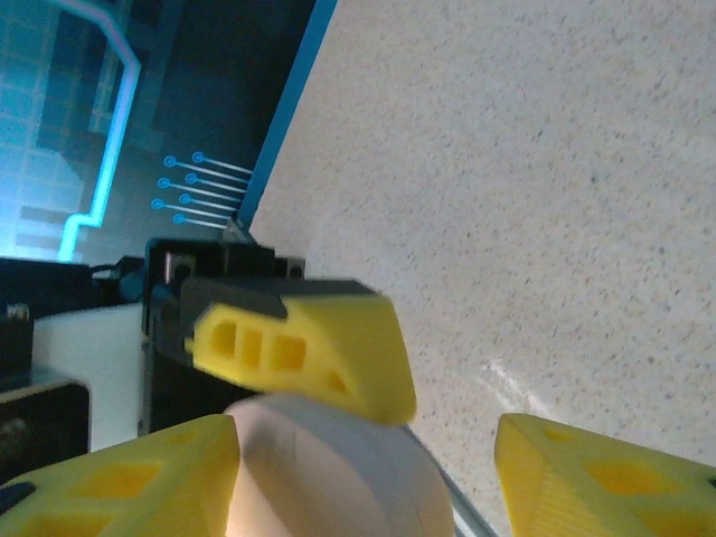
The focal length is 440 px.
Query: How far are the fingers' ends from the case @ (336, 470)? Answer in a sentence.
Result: Measured from the fingertips, the case @ (336, 470) is 12 mm away.
